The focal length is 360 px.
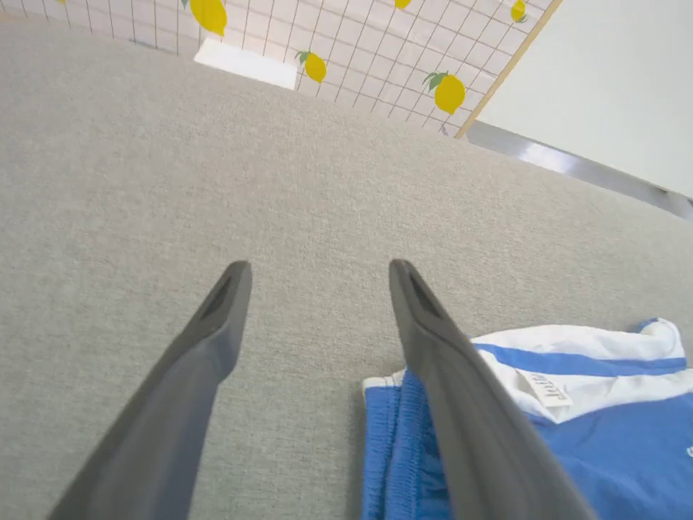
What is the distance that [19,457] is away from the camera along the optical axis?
0.136 m

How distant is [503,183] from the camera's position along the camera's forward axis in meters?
0.402

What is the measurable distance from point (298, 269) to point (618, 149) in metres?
1.440

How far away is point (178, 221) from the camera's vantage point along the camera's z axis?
0.723ft

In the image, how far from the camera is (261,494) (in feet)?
0.547

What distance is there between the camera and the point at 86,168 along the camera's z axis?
8.59 inches

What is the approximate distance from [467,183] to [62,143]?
0.354m

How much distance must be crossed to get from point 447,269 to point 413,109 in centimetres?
73.9

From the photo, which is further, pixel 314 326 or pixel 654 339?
pixel 654 339

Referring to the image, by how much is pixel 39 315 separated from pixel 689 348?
0.518m

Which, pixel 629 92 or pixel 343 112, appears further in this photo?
pixel 629 92

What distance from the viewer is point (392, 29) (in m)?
0.748

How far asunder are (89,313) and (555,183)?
19.93 inches

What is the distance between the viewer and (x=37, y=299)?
0.551ft

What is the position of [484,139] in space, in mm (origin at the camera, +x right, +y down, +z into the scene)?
(450, -402, 1199)

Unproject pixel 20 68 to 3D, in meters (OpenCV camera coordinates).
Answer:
(-0.270, -0.159, 0.250)

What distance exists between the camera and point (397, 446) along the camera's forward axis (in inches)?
7.10

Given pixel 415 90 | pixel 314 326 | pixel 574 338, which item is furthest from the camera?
pixel 415 90

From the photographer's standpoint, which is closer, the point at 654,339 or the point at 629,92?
the point at 654,339

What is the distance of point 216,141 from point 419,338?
0.251 metres

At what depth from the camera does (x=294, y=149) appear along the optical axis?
0.302m

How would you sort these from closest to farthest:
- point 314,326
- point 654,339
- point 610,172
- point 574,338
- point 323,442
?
point 323,442 → point 314,326 → point 574,338 → point 654,339 → point 610,172

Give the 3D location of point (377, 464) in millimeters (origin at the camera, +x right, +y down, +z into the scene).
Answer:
(15, 101, 179)
